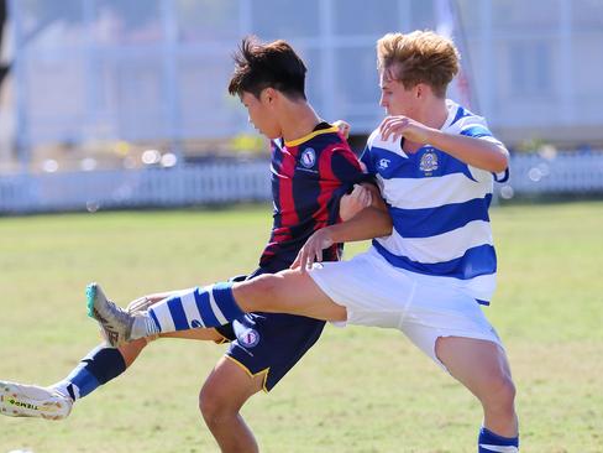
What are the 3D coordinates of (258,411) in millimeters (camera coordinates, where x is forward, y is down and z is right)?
(16717, 1126, -260)

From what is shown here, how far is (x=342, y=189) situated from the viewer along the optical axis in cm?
1148

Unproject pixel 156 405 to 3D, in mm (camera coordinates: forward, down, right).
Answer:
(17212, 1121, -911)

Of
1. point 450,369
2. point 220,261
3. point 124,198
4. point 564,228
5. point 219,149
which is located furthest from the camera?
point 219,149

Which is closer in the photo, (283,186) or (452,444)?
(283,186)

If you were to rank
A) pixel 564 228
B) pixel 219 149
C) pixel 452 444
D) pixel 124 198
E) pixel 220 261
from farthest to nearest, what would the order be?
pixel 219 149, pixel 124 198, pixel 564 228, pixel 220 261, pixel 452 444

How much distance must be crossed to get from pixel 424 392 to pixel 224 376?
6041mm

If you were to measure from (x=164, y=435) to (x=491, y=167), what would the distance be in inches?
205

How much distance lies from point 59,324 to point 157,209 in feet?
120

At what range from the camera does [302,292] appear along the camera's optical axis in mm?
10930

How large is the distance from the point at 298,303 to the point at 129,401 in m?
6.74

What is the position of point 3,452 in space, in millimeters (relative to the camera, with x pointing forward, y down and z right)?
(14512, 1194, -1580)

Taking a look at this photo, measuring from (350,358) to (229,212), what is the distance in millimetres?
35948

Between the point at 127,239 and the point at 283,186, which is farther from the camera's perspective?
the point at 127,239

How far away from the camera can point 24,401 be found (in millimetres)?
11210

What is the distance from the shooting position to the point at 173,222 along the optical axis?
168 feet

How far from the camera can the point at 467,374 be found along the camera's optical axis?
1055 cm

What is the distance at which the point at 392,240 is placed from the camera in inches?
447

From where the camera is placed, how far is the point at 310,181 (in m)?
11.5

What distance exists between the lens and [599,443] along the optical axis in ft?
46.2

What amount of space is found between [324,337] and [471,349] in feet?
39.7

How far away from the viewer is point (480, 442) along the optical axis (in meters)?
10.8

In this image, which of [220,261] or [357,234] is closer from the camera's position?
[357,234]
